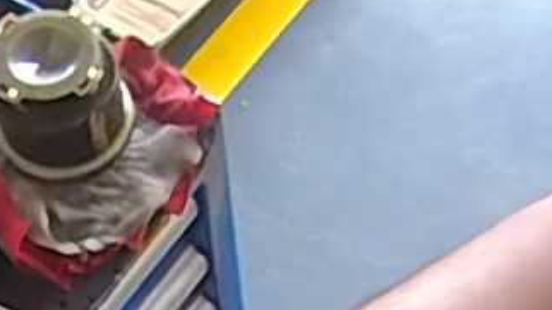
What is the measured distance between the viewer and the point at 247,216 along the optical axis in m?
1.815

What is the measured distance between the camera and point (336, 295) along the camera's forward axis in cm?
176.4

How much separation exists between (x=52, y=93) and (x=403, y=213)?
4.412ft

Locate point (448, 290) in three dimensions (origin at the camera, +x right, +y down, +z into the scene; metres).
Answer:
(0.061, 0.048, 0.376)

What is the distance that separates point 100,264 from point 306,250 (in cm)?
122.7

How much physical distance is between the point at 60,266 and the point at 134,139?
96mm

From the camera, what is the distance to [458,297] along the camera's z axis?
1.219 feet

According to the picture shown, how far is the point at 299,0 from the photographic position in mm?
2102

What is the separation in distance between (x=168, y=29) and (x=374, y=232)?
52.0cm

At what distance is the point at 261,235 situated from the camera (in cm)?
179.4

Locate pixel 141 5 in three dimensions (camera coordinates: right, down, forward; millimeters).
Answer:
(-242, -267, 1915)

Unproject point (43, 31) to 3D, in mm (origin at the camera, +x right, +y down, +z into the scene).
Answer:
(-125, -66, 569)

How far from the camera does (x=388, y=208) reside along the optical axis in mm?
1852

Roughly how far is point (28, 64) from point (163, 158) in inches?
3.92

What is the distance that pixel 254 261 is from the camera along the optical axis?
5.761ft

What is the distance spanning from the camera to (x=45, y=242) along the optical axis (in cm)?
58.3

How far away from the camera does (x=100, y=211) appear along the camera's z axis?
0.605 m

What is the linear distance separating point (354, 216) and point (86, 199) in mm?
1274
